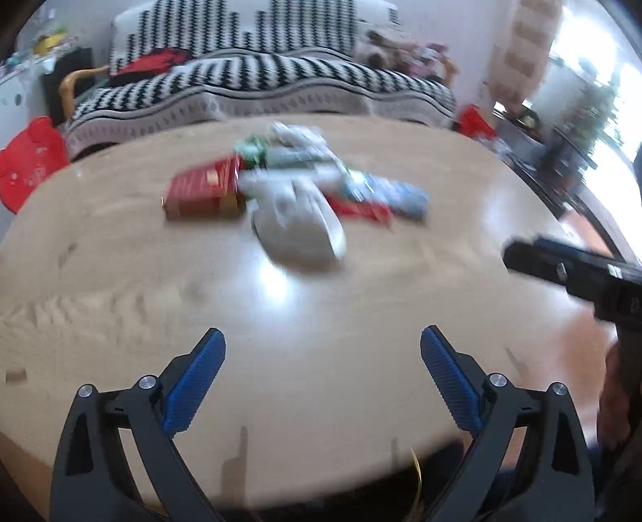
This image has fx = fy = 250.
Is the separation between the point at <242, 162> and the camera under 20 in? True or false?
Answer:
True.
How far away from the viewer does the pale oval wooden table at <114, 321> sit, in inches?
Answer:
6.3 in.
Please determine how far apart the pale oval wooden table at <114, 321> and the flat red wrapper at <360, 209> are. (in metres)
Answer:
0.275 m.
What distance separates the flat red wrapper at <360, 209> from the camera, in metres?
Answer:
0.274 m.
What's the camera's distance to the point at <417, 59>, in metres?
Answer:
0.806 m.
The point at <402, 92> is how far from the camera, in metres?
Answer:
0.783 m.
